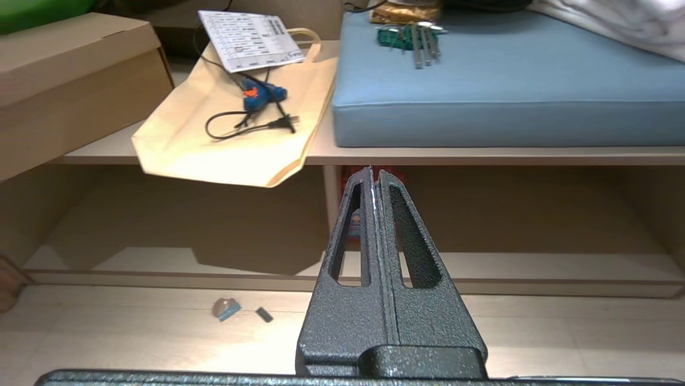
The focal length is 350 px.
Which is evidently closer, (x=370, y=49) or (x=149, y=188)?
(x=370, y=49)

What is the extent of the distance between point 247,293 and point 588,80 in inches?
32.07

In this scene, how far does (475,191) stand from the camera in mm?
984

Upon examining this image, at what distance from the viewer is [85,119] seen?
22.98 inches

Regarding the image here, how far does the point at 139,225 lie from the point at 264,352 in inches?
19.36

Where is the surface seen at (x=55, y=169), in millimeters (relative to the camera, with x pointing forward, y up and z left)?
(923, 72, 777)

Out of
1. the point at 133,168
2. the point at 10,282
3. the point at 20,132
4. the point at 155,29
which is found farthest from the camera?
the point at 133,168

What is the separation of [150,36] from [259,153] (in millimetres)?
291

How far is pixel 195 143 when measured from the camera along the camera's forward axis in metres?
0.585

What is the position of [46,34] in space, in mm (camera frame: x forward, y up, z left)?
(624, 294, 542)

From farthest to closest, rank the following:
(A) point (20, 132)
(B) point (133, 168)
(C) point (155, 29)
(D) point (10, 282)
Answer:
(B) point (133, 168) → (D) point (10, 282) → (C) point (155, 29) → (A) point (20, 132)

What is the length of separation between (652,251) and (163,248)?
47.17 inches

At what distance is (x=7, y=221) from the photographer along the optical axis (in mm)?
807

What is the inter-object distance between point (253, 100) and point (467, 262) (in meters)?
0.597

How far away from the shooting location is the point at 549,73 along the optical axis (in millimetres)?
547

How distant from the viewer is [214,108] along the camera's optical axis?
2.144 ft

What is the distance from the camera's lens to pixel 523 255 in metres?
0.830

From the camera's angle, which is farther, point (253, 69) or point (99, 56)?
point (253, 69)

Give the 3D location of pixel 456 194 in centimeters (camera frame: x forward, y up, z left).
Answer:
(97.6, 0.6, -31.4)

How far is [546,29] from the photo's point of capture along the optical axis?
2.162 ft

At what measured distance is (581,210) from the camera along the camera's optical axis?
92.1cm

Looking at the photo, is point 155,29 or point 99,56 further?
point 155,29

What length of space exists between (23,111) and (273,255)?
20.91 inches
